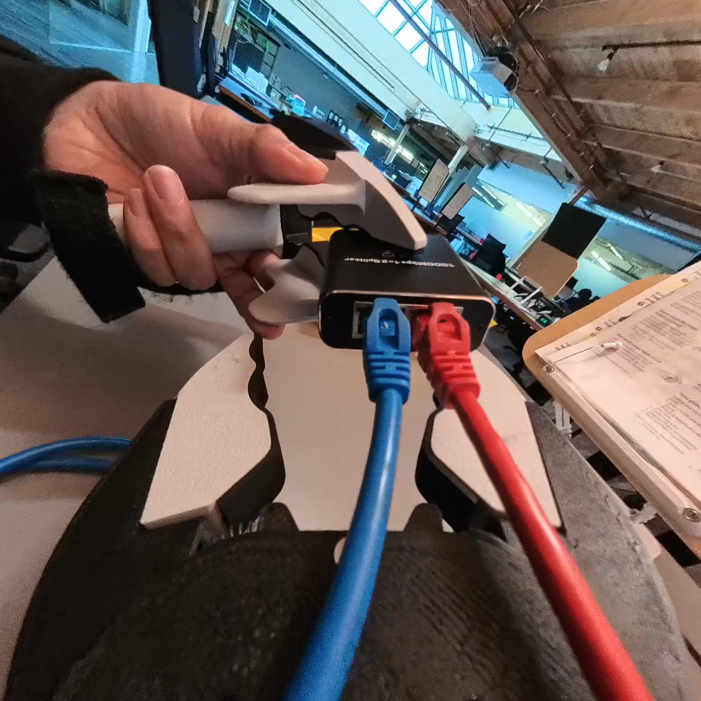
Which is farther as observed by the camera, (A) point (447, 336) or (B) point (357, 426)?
(B) point (357, 426)

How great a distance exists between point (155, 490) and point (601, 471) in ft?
7.135

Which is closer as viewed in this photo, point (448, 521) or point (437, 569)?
point (437, 569)

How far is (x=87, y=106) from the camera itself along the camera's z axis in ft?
0.422

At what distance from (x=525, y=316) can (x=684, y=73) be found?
4458 millimetres

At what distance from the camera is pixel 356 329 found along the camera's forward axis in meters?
0.099

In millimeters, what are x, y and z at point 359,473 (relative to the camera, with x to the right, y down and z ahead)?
(8, 101, 241)

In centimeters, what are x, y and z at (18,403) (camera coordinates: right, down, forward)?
(-17.6, 2.8, 15.6)

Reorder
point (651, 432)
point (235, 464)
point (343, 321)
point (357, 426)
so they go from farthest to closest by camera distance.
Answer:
1. point (651, 432)
2. point (357, 426)
3. point (343, 321)
4. point (235, 464)

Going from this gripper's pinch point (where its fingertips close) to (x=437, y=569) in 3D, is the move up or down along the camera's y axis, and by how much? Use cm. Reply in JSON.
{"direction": "down", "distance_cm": 4.4}

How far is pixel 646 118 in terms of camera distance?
4.329m

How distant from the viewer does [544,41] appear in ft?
13.803

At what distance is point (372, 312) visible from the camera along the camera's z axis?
8.7 centimetres

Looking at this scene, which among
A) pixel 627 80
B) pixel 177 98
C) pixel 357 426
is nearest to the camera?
pixel 177 98

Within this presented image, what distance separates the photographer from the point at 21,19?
288.4cm

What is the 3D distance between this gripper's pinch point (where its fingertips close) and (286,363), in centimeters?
16.4

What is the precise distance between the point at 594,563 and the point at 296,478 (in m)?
0.183

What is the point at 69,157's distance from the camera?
0.421 ft

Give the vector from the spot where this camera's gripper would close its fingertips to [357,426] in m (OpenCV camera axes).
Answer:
(0.007, 0.081, 0.136)

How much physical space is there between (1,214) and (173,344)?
11.6 centimetres

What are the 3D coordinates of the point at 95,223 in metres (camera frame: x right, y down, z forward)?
(-0.104, -0.052, 0.119)

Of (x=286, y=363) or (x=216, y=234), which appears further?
(x=286, y=363)

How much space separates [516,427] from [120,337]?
10.12 inches

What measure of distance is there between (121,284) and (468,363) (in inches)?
6.13

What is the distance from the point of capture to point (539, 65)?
4457mm

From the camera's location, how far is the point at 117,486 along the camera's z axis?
6.4cm

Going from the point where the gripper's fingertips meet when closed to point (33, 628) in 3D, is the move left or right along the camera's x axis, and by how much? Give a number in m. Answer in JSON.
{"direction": "left", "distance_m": 0.049}
